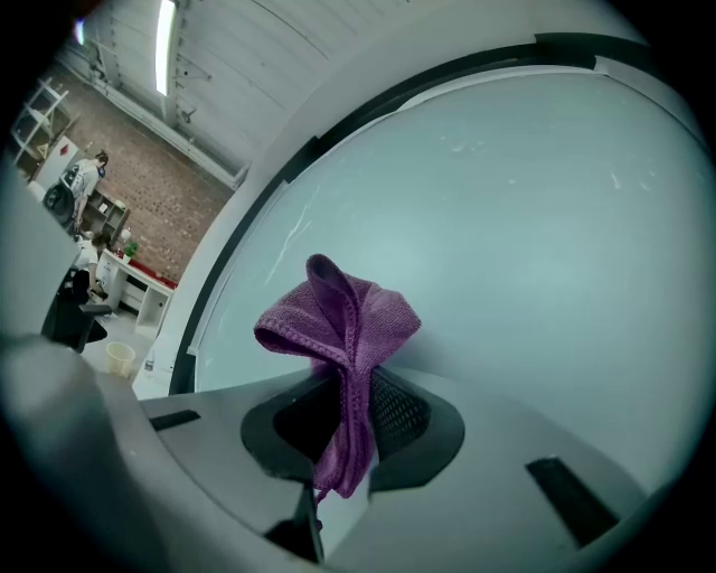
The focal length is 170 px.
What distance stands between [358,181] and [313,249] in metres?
0.155

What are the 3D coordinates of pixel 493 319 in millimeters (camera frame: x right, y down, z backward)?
(78, 21, -81)

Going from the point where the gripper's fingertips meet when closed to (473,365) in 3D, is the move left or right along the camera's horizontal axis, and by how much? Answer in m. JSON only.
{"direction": "right", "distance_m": 0.071}

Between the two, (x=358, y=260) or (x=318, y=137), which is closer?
(x=358, y=260)

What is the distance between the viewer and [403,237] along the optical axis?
0.507 ft

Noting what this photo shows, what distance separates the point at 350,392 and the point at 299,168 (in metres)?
1.495

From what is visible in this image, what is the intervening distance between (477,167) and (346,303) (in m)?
0.191

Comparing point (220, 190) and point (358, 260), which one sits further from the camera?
point (220, 190)

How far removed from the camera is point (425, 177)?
176 millimetres

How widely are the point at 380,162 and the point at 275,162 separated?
2.103 m

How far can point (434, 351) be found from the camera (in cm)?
9.5

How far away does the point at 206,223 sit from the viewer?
2124 mm

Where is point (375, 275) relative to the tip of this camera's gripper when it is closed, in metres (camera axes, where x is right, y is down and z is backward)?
(0.023, -0.060, -0.047)

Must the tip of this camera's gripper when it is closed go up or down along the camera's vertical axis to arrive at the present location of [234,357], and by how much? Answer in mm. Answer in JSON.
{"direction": "down", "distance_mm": 98}

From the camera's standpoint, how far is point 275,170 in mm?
1761

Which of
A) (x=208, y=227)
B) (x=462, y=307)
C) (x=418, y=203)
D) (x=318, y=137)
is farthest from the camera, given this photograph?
(x=208, y=227)

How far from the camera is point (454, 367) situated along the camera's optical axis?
8.3cm

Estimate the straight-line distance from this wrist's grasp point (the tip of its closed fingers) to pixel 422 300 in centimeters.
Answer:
6.7

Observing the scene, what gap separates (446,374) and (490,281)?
2.49 inches

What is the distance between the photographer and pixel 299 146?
133.4 cm

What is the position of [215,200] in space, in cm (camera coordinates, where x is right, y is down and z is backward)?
(-240.5, -139.7, -216.7)

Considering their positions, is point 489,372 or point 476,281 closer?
point 489,372

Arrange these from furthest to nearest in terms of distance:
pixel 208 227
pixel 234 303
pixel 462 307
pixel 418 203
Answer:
pixel 208 227 → pixel 234 303 → pixel 418 203 → pixel 462 307

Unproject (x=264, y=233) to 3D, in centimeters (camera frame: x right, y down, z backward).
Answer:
(-40.5, -21.9, -66.0)

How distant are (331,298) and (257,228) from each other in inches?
43.06

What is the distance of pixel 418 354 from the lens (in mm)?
100

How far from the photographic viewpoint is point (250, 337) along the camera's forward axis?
0.883 feet
